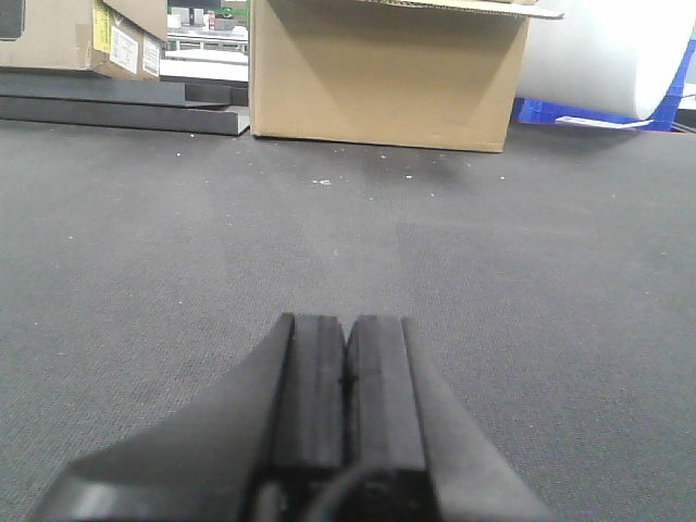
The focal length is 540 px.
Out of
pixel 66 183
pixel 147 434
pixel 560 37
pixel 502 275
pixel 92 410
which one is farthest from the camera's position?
pixel 560 37

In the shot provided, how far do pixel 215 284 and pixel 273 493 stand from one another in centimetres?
37.2

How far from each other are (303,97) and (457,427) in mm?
844

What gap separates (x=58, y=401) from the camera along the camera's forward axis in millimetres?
296

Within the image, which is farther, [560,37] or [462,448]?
[560,37]

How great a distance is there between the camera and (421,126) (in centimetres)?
91.5

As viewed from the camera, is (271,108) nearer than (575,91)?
Yes

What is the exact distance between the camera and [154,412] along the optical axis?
0.954 feet

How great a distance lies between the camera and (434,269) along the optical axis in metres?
0.488

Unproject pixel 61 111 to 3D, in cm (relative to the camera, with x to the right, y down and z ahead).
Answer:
(-45.4, -21.0, 90.2)

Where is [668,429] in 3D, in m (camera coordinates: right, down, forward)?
(0.190, 0.109, 0.311)

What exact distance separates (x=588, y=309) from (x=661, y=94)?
965 mm

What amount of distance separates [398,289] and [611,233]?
306 mm

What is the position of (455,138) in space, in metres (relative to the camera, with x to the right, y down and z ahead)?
(0.206, -0.171, 0.928)

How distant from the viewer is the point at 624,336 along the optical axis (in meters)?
0.402

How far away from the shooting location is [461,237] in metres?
0.565

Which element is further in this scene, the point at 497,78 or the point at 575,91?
the point at 575,91

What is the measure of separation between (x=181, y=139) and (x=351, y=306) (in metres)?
0.573

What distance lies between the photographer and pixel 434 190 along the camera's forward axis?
71.1cm

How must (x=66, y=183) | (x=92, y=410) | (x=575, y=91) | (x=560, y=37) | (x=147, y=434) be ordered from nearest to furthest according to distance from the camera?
1. (x=147, y=434)
2. (x=92, y=410)
3. (x=66, y=183)
4. (x=560, y=37)
5. (x=575, y=91)

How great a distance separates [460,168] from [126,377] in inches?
24.84

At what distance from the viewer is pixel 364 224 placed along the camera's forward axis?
58.0 centimetres

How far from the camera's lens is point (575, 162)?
0.913 m
